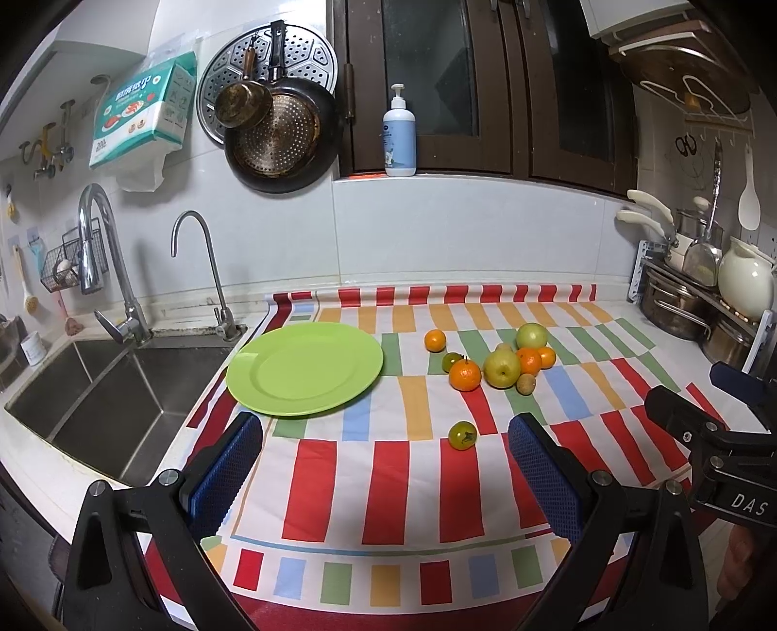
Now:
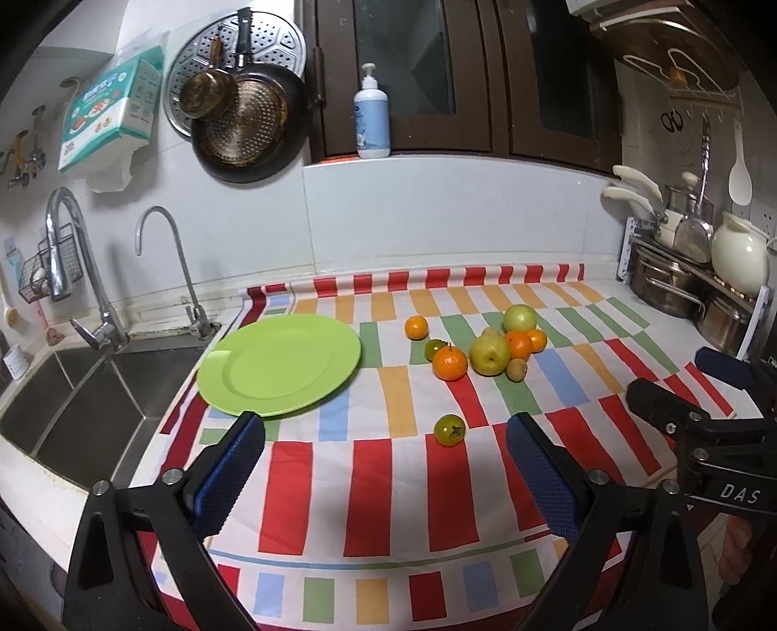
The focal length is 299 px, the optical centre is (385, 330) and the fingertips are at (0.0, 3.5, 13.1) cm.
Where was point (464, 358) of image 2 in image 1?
[478, 371]
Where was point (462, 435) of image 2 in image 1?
[473, 440]
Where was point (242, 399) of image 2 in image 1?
[269, 398]
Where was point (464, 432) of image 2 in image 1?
[476, 438]
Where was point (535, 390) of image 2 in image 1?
[542, 404]
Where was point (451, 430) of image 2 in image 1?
[463, 436]
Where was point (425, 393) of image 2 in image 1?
[441, 401]
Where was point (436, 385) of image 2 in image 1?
[451, 395]
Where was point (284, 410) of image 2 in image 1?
[310, 411]
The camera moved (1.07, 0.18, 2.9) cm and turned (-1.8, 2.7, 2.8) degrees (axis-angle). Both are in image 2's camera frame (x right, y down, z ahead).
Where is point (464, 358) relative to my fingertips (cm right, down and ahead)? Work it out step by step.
Match in image 1: (478, 371)
Lens distortion: small
With the camera's turn undone = (478, 371) rotated by (1.8, -2.7, -2.8) degrees = (464, 357)
Parallax in y = 357 - 358 = -1 px, too small to triangulate
Estimated depth ≈ 33.2 cm
Right of the camera ≈ 9.0 cm
Down from the camera ≈ 3.2 cm
From the fingertips = (right, down, depth) - fingertips = (9.0, 3.2, 33.2) - (0.0, 3.5, 13.1) = (9.0, -0.3, 20.1) cm
Would closing now pinch that exact spot? no
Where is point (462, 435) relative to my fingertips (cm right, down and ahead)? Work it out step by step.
Match in image 1: (473, 440)
Lens distortion: too large to triangulate
Estimated depth ≈ 25.4 cm
Right of the camera ≈ 7.0 cm
Down from the camera ≈ 9.6 cm
From the fingertips = (right, down, depth) - fingertips = (7.0, 9.6, 25.4) - (0.0, 3.5, 13.1) = (7.0, 6.1, 12.3) cm
Would closing now pinch that exact spot? no
